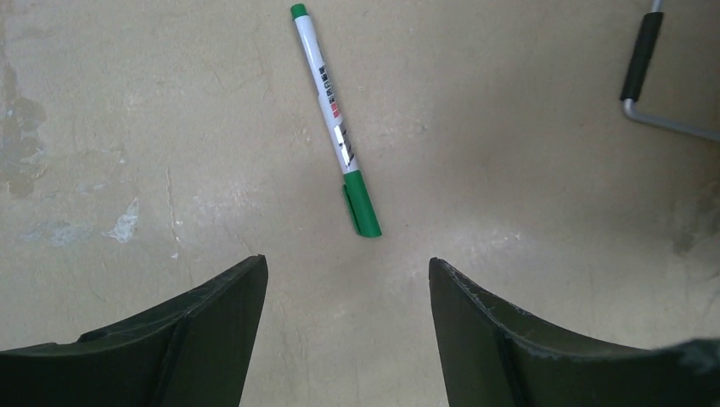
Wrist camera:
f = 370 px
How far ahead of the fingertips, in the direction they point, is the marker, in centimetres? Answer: Approximately 6.1 cm.
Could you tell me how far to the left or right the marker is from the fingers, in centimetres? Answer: It comes to 0.7 cm right.
